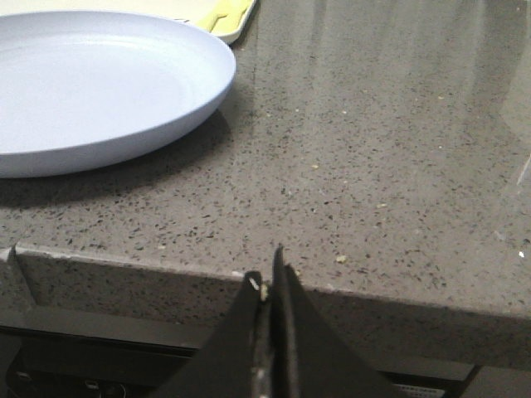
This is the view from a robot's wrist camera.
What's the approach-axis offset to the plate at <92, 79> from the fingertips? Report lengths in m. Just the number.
0.215
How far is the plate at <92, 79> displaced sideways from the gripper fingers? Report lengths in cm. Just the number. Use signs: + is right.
-13.1
